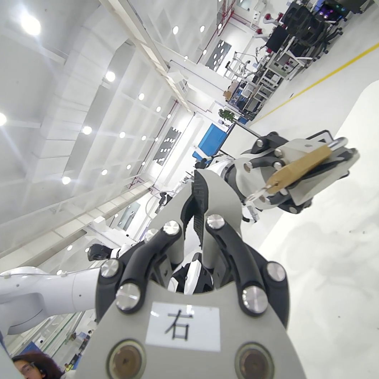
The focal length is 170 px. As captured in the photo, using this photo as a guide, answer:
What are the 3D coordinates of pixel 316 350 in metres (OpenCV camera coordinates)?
(0.177, 0.226, 0.229)

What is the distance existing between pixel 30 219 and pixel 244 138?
459.6 centimetres

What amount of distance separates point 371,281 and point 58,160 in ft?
14.421

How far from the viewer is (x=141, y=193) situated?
20.714 feet

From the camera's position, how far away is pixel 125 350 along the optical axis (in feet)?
0.157

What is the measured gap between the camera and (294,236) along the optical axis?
39.7 centimetres

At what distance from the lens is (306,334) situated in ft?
0.842

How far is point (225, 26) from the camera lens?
553.4 centimetres

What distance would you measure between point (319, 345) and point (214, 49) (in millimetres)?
7681

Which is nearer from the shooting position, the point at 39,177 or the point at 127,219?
the point at 39,177

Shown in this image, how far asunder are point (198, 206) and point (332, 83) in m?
3.229

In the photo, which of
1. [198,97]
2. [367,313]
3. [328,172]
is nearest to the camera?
[328,172]

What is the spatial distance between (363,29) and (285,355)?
12.557 feet

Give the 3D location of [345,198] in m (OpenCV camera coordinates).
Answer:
(0.295, 0.017, 0.316)

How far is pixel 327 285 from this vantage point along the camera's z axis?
26.8 cm

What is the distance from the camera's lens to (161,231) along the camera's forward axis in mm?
85

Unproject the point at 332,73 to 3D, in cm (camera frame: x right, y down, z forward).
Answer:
(211.9, -168.5, 231.1)

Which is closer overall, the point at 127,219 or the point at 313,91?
the point at 313,91

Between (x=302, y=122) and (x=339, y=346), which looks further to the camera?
(x=302, y=122)

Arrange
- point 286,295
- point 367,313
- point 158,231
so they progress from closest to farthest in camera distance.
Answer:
point 286,295, point 158,231, point 367,313

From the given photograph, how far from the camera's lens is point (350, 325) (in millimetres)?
207

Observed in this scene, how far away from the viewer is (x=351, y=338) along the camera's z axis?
0.197 meters

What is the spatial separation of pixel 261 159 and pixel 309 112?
3.044 meters
